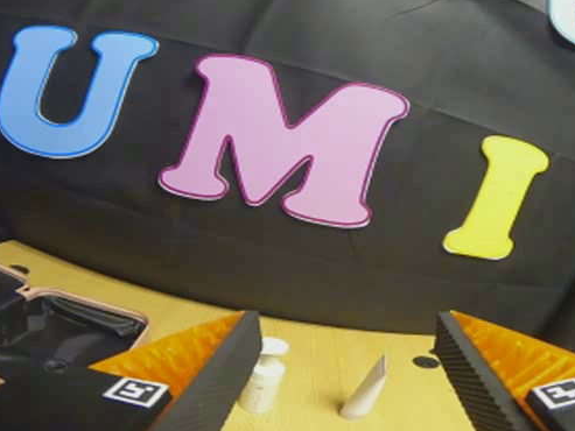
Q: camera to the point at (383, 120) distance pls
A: 54 cm.
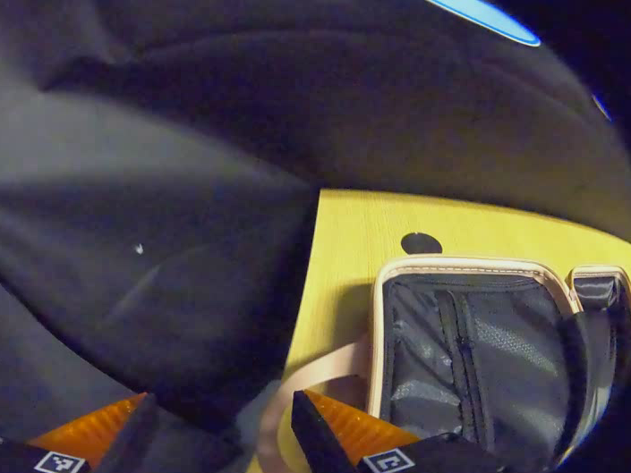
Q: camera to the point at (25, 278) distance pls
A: 21 cm.
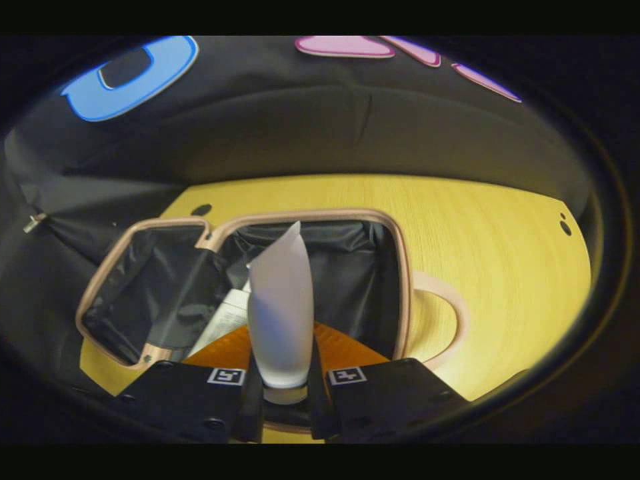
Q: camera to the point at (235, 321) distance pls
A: 16 cm.
